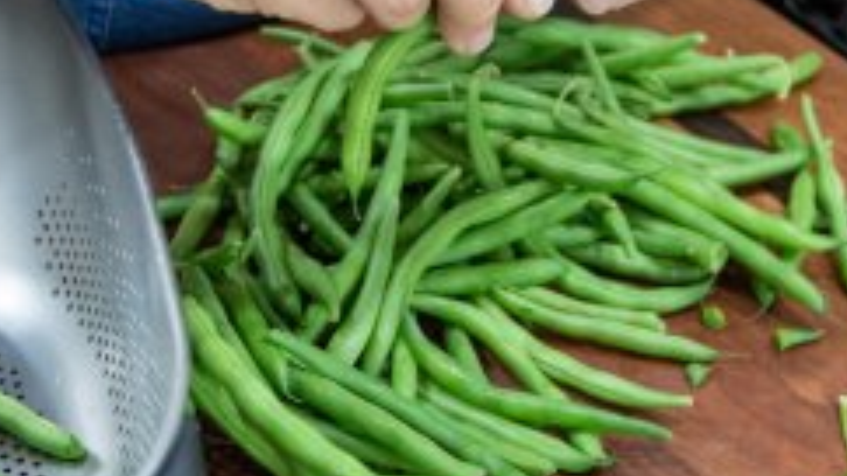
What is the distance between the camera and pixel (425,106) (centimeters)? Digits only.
100.6

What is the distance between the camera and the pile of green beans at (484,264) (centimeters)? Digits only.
97.2

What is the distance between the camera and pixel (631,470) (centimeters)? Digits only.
91.2

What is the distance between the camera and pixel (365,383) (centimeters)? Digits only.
89.2

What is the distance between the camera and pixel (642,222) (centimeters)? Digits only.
98.9

